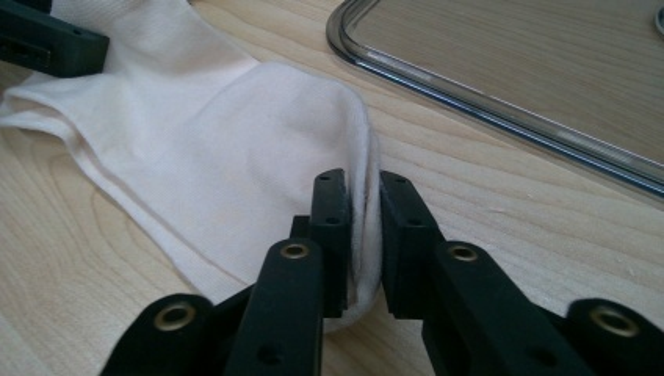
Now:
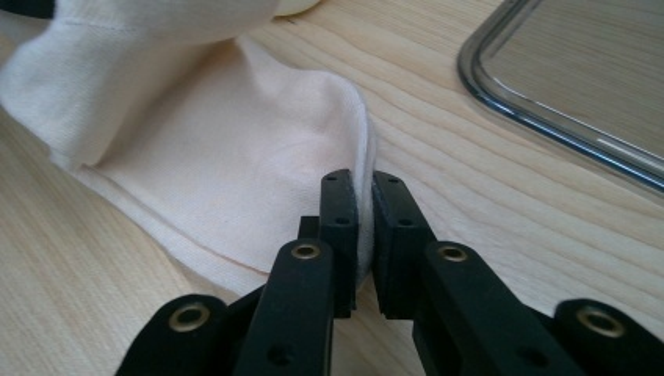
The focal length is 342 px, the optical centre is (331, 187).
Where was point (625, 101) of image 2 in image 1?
[464, 50]
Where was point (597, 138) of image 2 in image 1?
[436, 81]
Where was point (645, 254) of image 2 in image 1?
[458, 167]
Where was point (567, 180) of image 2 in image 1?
[406, 116]
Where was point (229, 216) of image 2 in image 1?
[115, 166]
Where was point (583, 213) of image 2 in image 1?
[415, 140]
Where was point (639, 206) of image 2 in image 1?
[461, 131]
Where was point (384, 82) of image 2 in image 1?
[264, 48]
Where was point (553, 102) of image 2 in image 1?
[405, 55]
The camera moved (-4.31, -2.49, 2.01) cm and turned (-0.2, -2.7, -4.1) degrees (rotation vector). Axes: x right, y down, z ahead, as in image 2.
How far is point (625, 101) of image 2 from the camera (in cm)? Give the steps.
Match in image 1: (464, 50)
Lens distortion: small
With the camera's turn undone = (464, 50) rotated by (0.2, 2.7, 4.1) degrees = (493, 56)
Disparity in x = 493 - 625 = -132 px
Pixels from centre = 493 - 331 = 162 px
Depth = (focal length · move right - pixels from centre · move ahead) / disparity = (342 · (-4.31) - 162 · 2.01) / (-132) = (-1474.02 - 325.62) / (-132) = -1799.64 / (-132) = 13.6 cm
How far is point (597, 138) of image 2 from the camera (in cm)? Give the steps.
Match in image 1: (436, 81)
Lens distortion: small
With the camera's turn undone = (436, 81) rotated by (0.2, 2.7, 4.1) degrees = (462, 86)
Disparity in x = 462 - 597 = -135 px
Pixels from centre = 462 - 331 = 131 px
Depth = (focal length · move right - pixels from centre · move ahead) / disparity = (342 · (-4.31) - 131 · 2.01) / (-135) = (-1474.02 - 263.31) / (-135) = -1737.33 / (-135) = 12.9 cm
